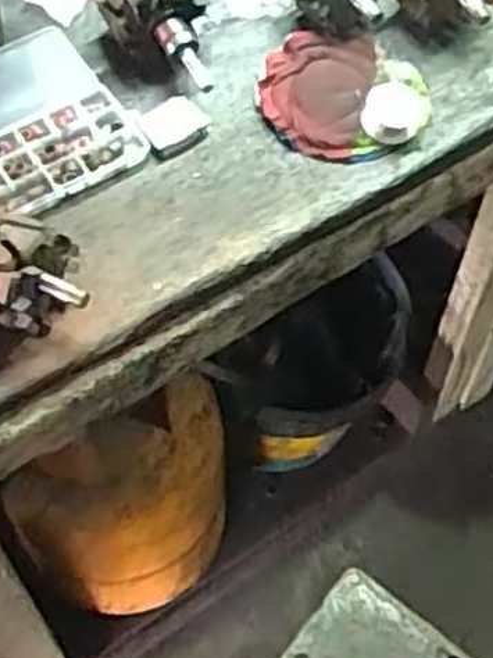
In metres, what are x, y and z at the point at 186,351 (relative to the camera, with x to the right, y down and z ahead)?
(-0.056, 0.021, 0.843)

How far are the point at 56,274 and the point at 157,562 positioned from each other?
0.543 meters

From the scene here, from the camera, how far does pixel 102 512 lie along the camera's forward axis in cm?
108.8

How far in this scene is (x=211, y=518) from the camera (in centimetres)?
122.7

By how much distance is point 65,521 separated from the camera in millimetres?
1089

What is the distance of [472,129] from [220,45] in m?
0.286

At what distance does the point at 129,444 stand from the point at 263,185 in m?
0.375

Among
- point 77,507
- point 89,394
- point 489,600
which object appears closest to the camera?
point 89,394

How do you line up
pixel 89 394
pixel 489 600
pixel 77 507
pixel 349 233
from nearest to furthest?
1. pixel 89 394
2. pixel 349 233
3. pixel 77 507
4. pixel 489 600

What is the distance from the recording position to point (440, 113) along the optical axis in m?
0.933

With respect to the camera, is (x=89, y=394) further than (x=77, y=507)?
No

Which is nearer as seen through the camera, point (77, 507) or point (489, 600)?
point (77, 507)

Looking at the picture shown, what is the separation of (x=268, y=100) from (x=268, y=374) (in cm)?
44.4

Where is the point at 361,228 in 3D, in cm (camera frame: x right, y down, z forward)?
(11.3, -10.0, 89.5)

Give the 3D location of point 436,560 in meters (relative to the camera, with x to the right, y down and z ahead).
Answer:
(0.327, 0.397, 1.625)

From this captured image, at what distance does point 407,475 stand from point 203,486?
0.654m

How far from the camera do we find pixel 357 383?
1280mm

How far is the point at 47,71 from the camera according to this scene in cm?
92.0

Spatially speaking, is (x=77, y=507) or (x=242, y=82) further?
(x=77, y=507)

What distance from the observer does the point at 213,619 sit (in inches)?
59.91

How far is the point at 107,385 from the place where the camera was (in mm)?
799

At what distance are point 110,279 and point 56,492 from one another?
37.4 cm

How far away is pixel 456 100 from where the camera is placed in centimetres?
94.4
